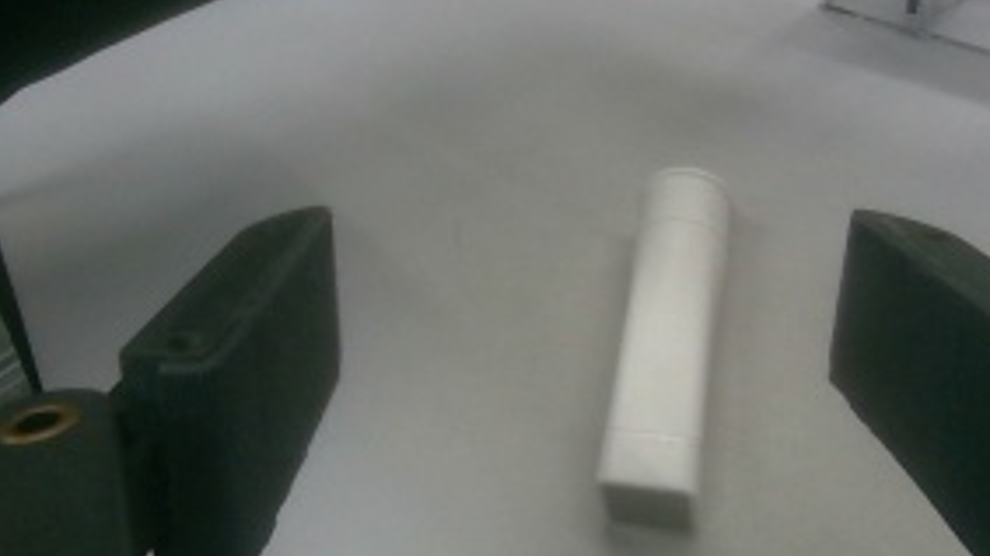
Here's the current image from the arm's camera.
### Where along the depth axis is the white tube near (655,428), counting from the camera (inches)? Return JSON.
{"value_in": 6.0}

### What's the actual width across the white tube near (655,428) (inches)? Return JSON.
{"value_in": 0.7}

